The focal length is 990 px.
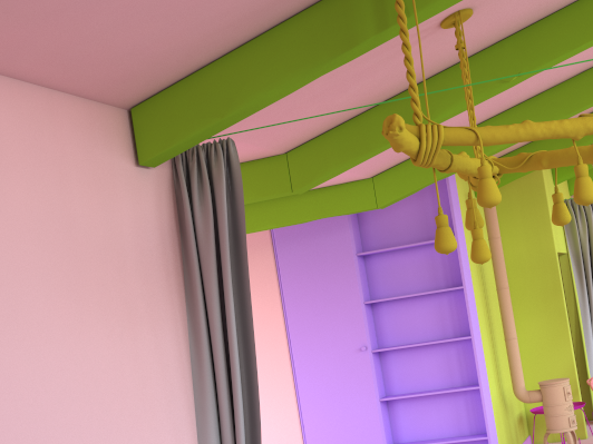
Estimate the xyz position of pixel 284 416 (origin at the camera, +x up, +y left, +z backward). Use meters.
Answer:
(-1.92, 0.11, -9.67)

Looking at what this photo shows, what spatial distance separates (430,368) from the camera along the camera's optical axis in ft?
30.8

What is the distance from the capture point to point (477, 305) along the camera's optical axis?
9.42m

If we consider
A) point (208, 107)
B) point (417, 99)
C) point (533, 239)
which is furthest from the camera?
point (533, 239)

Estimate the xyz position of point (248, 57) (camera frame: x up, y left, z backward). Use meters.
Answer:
(0.76, 0.22, -4.61)

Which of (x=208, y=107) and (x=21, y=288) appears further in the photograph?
(x=208, y=107)

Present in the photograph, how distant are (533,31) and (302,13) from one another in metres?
2.19

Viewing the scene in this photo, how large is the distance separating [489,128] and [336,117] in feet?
7.84

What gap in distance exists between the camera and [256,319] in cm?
981

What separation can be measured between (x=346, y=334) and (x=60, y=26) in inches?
240

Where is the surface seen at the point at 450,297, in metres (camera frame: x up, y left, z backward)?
(-0.72, -1.48, -9.36)

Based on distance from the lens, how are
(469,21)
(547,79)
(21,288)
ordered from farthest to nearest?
1. (547,79)
2. (469,21)
3. (21,288)

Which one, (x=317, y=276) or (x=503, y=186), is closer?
(x=317, y=276)

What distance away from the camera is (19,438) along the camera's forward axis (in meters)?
3.64

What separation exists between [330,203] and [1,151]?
5.07m

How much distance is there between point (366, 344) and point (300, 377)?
0.75 metres

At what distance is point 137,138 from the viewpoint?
15.8ft

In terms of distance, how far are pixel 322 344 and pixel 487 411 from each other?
1702 mm

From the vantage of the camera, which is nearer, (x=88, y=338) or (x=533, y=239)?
(x=88, y=338)

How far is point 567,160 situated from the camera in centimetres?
499

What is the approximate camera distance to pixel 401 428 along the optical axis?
948cm

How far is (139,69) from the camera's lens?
4445 mm

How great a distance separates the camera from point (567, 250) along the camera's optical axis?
1232 centimetres
